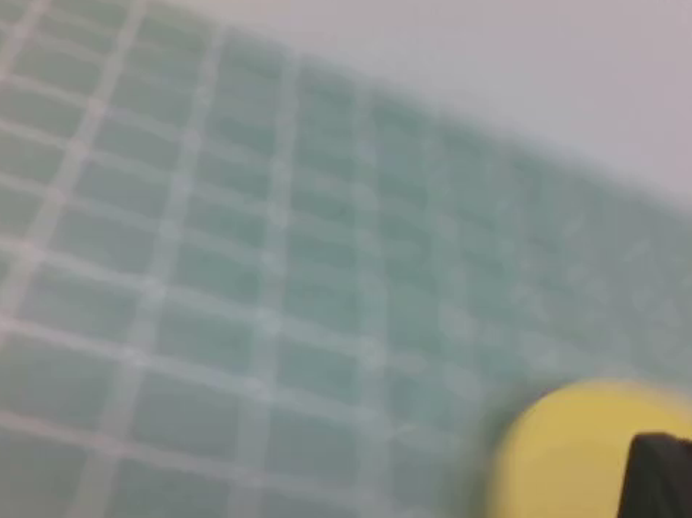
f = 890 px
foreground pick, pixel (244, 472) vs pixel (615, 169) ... Pixel (244, 472).
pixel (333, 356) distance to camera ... 380 mm.
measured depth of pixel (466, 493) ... 348 mm.
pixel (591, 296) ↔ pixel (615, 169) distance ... 156 mm.
